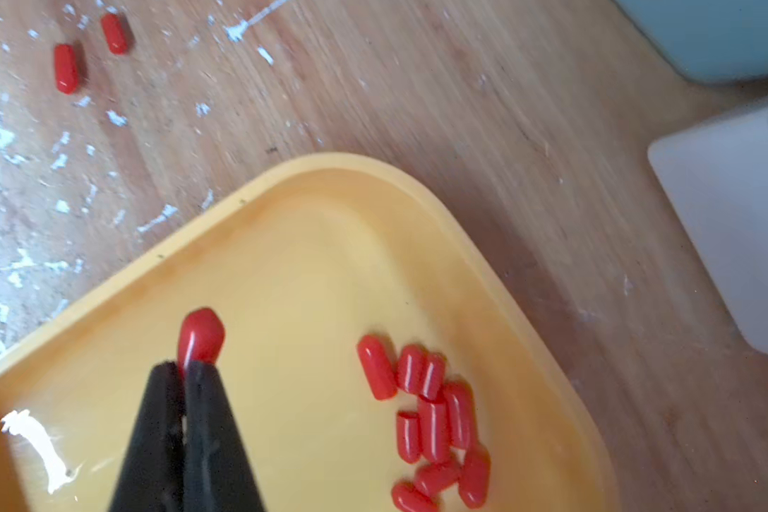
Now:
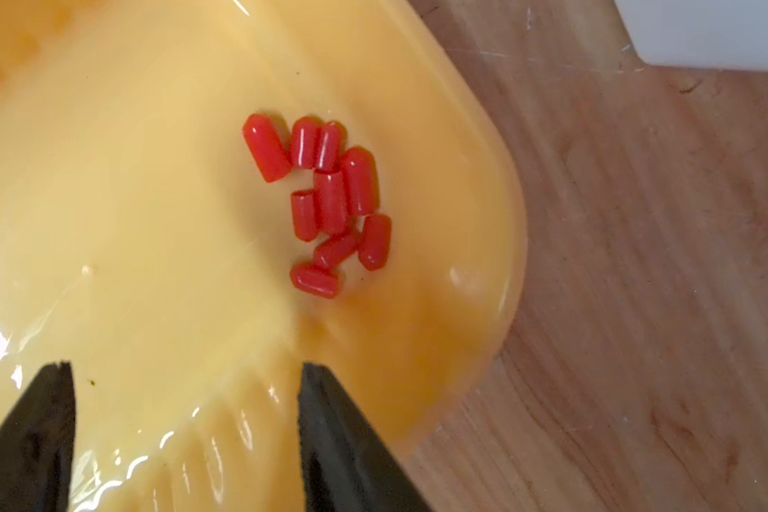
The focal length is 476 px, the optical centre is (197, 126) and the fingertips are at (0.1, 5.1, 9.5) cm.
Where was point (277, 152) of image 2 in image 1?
[387, 372]
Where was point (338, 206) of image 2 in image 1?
[440, 436]
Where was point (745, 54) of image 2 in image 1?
out of view
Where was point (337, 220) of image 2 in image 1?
[438, 449]
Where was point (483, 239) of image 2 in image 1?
[582, 511]
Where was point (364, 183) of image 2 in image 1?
[464, 418]
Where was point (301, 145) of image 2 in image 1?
[408, 370]
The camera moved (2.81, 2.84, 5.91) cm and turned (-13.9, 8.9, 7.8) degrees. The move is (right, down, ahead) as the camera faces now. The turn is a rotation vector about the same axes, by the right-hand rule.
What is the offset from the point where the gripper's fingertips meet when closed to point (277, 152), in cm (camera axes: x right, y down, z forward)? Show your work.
Same point in image 1: (387, 372)
Lens distortion: small, but non-square pixels can throw off triangulation
Depth by eye: about 18.4 cm
Right of the camera = (x - centre x) * depth / focal length = (277 - 197) * 18.4 / 476 = 3.1 cm
Down from the camera = (y - centre y) * depth / focal length = (152 - 126) * 18.4 / 476 = 1.0 cm
Offset = (right, down, depth) - fingertips = (3.1, 1.0, 18.4) - (0.1, 5.1, 9.5) = (3.0, -4.1, 8.9) cm
Between the fingers? no
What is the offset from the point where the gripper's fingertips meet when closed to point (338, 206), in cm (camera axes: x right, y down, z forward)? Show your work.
Same point in image 1: (440, 436)
Lens distortion: small, but non-square pixels can throw off triangulation
Depth by eye: about 18.5 cm
Right of the camera: about 5.5 cm
Down from the camera: about 2.9 cm
Offset = (right, down, depth) - fingertips = (5.5, 2.9, 18.5) - (0.1, 5.1, 9.5) = (5.4, -2.2, 9.0) cm
Between the fingers? no
